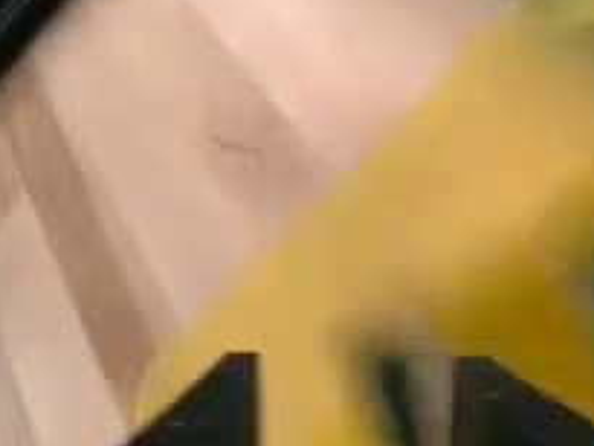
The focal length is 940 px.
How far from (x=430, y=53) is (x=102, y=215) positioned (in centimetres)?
17.8

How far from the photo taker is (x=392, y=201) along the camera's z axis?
284mm

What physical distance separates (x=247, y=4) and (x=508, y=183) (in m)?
0.200

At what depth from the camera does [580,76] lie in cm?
28.7

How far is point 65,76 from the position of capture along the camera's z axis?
1.732 ft

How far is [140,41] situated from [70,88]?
0.052 metres

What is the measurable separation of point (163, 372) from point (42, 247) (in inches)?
8.16

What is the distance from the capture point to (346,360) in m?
0.311

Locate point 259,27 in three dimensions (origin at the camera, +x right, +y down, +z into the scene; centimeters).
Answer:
(-1.8, -9.1, 44.0)

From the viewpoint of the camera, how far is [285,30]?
42.7 centimetres

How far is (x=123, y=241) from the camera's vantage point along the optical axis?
0.432 metres

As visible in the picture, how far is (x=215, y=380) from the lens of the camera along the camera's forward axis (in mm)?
97

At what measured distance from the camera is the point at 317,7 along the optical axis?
1.384 ft

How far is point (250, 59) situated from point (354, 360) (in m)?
0.176

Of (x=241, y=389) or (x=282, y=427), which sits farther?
(x=282, y=427)

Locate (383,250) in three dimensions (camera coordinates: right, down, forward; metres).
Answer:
(0.027, 0.009, 0.293)

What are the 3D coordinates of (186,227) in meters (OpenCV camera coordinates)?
(-0.048, 0.002, 0.410)

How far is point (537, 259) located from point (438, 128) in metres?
0.058

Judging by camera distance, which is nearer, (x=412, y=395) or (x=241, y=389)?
(x=241, y=389)

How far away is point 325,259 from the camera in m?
0.284

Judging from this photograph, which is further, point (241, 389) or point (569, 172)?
point (569, 172)
